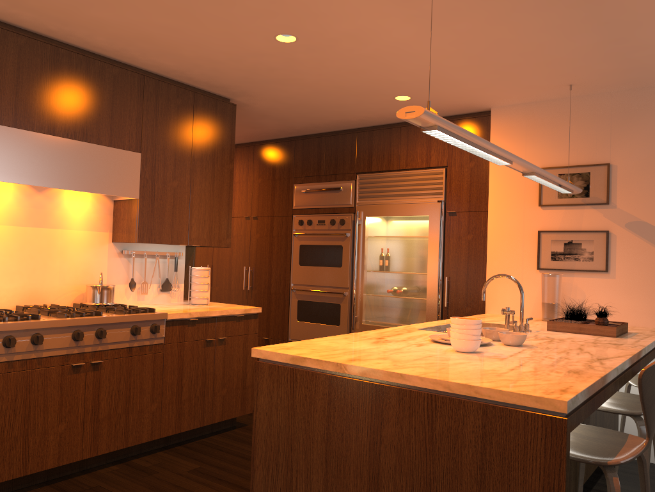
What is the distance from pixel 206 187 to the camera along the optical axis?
443cm

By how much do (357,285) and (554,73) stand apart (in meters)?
2.52

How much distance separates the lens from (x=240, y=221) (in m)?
6.38

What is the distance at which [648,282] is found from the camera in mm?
3919

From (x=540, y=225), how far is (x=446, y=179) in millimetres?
1146

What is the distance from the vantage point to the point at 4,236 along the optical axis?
3.52 meters

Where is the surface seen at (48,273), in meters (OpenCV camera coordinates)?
(-1.84, 0.18, 3.74)

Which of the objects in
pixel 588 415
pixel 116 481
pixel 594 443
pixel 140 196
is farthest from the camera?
pixel 140 196

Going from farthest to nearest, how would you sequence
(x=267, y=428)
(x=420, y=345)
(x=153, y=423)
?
1. (x=153, y=423)
2. (x=420, y=345)
3. (x=267, y=428)

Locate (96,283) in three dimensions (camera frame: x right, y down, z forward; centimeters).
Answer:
(-163, 27, 402)

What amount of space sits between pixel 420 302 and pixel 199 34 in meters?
2.88

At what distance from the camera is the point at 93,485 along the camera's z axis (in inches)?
124

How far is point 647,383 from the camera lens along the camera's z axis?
178cm

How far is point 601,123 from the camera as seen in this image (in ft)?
13.6

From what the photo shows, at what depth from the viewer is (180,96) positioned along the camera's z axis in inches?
166

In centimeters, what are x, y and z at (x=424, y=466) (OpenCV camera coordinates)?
(33, 75, 192)

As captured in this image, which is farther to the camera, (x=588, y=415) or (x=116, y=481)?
(x=116, y=481)

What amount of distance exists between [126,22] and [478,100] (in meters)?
2.64

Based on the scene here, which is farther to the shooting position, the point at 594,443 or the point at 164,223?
the point at 164,223

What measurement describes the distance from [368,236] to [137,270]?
2130 mm

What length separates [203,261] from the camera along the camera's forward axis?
6.72 metres

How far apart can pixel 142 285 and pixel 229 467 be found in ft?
5.05

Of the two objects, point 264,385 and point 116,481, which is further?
point 116,481
